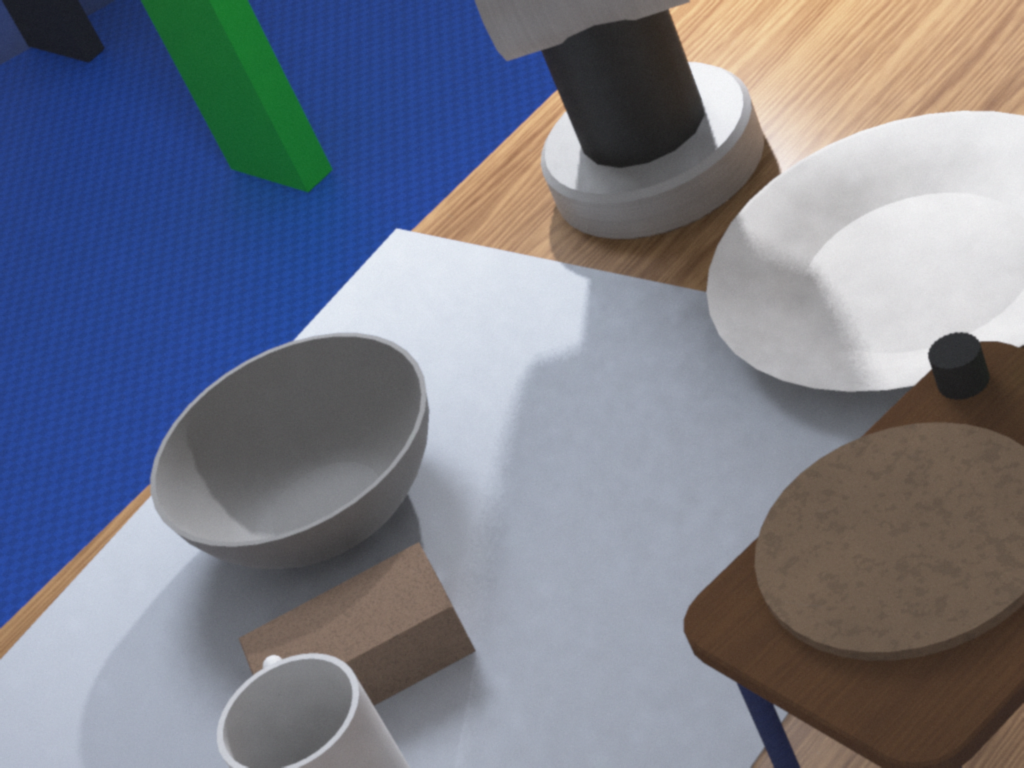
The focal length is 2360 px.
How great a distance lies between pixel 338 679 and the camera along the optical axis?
1072 mm

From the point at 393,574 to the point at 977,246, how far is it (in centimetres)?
36.1

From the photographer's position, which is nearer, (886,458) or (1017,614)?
(1017,614)

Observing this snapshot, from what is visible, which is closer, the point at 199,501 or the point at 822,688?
the point at 822,688

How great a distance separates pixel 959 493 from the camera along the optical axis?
2.433 feet

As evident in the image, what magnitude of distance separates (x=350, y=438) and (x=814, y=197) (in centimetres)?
29.4

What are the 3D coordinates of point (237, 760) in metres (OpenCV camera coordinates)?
(-0.123, 0.169, 1.060)

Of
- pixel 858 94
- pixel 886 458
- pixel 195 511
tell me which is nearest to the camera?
pixel 886 458

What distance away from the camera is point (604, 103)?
1.35 meters

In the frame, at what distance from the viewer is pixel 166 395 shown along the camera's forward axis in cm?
288.4

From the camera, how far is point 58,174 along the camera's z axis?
11.068 ft

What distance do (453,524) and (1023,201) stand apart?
354 millimetres

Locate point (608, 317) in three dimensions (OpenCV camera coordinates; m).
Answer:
(0.055, -0.038, 1.338)

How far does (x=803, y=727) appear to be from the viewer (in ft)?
3.52

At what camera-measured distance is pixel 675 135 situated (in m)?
1.37

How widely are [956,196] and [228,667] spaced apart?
0.47 metres

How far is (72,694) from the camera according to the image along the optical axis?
4.138 ft
